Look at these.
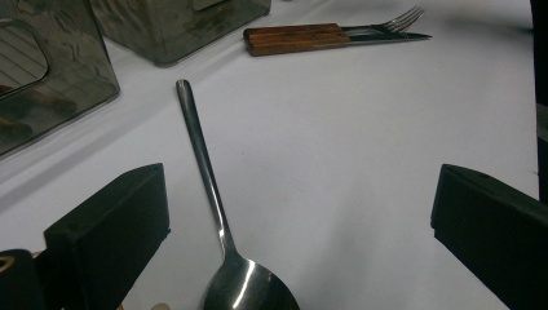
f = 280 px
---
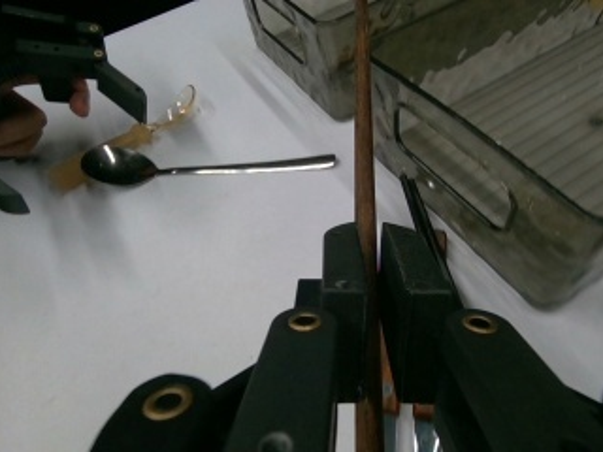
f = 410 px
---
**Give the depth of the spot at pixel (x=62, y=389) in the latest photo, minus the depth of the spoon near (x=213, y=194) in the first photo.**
72 mm

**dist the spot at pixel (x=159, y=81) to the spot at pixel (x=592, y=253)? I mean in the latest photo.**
368 mm

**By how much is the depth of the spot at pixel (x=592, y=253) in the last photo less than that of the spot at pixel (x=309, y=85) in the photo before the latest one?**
77 mm

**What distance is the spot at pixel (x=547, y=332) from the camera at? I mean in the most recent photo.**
184 mm

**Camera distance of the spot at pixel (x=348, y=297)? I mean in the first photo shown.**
124 mm

